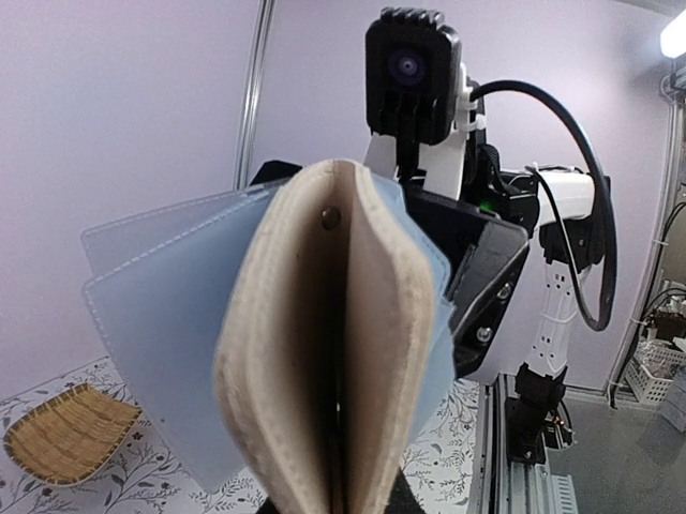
For this image, determine the depth of the surface at (62, 489).
The depth is 11.8 inches.
Tell me the distance from the camera to the surface at (522, 218).
I'd estimate 9.8 inches.
quick q: the surface at (23, 244) under 30 inches from the cam? Answer yes or no.
yes
